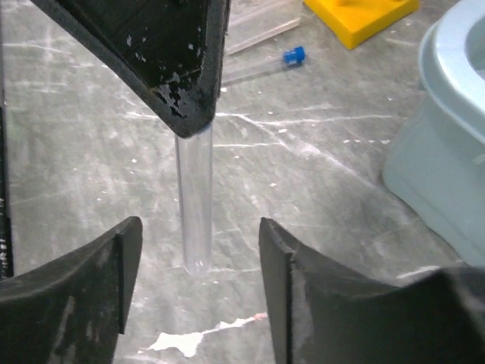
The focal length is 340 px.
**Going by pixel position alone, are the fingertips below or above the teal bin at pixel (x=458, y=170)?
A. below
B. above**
A.

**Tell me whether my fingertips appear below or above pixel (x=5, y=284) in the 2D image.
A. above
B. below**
A.

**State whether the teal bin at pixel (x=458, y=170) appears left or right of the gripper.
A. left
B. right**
B.

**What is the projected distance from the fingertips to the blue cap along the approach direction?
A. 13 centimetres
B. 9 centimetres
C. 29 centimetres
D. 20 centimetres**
D.

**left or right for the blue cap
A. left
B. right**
B.

